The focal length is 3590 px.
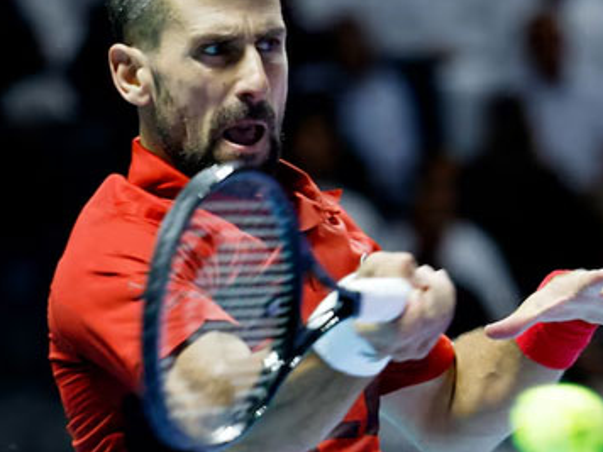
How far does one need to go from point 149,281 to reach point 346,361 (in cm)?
46

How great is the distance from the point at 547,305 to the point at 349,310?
0.75 m

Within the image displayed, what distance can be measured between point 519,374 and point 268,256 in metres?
0.97

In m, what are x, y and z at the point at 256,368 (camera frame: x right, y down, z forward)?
(-0.07, 0.21, 5.35)

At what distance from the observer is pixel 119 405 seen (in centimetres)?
581

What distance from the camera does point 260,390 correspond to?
5.33 metres

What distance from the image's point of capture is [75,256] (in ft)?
19.3

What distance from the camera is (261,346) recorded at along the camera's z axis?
217 inches

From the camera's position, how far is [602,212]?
645 inches

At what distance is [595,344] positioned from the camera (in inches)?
561

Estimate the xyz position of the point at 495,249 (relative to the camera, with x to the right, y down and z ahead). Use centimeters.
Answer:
(87, 11, 1606)

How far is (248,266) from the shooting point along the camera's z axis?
5606 millimetres

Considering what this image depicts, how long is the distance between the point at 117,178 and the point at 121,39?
0.79 feet

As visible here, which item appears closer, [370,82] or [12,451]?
[12,451]

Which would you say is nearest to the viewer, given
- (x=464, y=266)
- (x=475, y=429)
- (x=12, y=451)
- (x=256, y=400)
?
(x=256, y=400)

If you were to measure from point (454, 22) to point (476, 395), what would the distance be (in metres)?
12.1

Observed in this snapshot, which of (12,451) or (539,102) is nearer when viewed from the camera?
(12,451)

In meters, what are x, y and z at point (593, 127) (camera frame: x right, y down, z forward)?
(1.46, -0.49, 17.91)

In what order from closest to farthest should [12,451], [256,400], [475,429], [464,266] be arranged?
1. [256,400]
2. [475,429]
3. [12,451]
4. [464,266]

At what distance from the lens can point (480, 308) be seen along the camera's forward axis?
1376cm

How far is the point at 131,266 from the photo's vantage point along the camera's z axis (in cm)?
573

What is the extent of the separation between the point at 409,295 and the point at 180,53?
859 millimetres

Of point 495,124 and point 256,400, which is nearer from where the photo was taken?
point 256,400
